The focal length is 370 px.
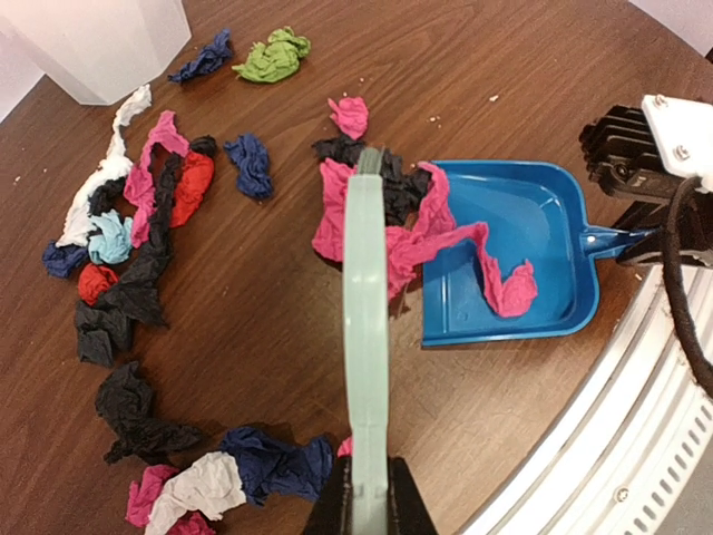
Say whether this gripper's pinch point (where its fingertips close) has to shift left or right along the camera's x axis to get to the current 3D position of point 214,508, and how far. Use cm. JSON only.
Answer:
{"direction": "left", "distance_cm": 9.2}

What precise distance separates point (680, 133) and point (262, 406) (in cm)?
25.6

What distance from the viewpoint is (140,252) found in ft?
0.785

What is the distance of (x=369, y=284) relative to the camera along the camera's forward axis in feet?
0.273

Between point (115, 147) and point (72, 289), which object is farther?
point (115, 147)

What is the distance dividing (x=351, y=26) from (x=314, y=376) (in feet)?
1.060

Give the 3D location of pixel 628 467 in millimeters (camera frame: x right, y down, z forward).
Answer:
(178, 127, 189)

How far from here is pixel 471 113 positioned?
27.4 cm

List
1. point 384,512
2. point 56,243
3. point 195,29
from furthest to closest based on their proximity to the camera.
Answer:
point 195,29
point 56,243
point 384,512

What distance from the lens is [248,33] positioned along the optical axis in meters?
0.320

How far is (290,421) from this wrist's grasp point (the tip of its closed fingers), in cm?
13.4

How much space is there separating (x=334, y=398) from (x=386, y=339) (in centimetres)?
14.7

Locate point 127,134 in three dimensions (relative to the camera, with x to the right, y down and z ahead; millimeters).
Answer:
(-226, -137, 289)

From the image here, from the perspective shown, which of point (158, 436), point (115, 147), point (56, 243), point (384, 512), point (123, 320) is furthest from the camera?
point (115, 147)

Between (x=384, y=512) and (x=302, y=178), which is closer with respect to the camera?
(x=384, y=512)

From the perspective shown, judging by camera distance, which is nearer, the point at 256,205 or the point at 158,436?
the point at 158,436

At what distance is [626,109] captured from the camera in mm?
115

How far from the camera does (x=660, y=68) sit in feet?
0.971

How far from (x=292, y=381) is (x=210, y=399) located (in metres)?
0.057

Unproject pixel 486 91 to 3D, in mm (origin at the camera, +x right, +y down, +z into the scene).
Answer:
(102, -159, 281)

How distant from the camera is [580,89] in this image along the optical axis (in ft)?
0.925

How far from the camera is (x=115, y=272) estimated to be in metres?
0.245

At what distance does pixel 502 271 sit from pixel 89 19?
0.392 m

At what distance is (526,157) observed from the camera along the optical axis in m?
0.260

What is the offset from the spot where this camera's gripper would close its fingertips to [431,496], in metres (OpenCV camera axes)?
(0.038, 0.077, 0.103)

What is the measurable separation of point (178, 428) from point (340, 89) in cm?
28.2

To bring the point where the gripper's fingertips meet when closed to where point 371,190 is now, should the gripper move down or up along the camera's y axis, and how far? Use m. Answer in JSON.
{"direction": "up", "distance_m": 0.077}
